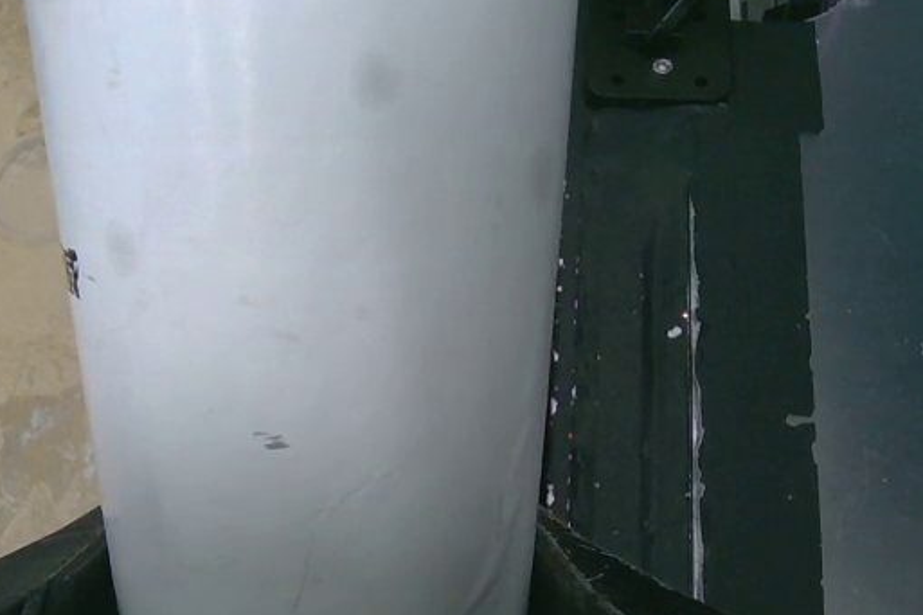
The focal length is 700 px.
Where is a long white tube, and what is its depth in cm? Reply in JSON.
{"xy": [308, 135], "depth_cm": 6.2}
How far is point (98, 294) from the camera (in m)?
0.074
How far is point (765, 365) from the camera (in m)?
0.307
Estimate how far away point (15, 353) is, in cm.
35.4
